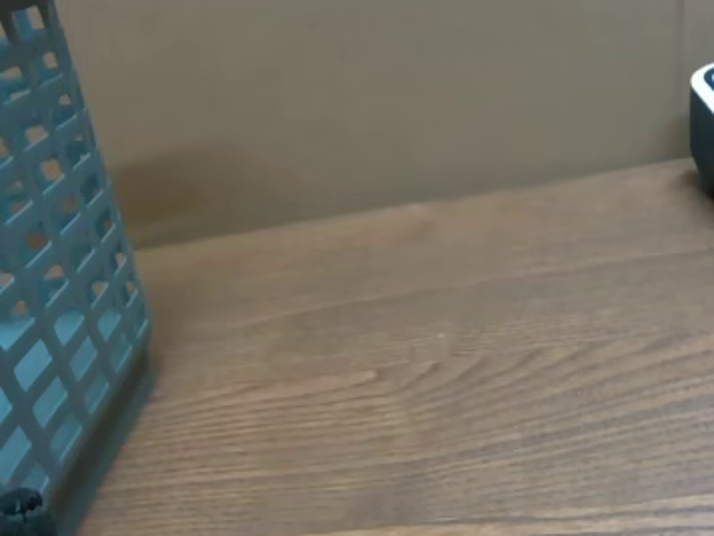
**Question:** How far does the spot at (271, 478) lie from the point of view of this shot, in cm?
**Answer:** 34.8

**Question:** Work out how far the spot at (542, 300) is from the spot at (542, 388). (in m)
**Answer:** 0.090

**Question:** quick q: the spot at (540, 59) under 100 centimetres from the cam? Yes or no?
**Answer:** Yes

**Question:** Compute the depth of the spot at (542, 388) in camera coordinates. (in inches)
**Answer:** 14.1

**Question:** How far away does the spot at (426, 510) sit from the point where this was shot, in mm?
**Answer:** 303

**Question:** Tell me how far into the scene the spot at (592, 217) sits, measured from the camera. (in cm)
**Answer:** 51.8

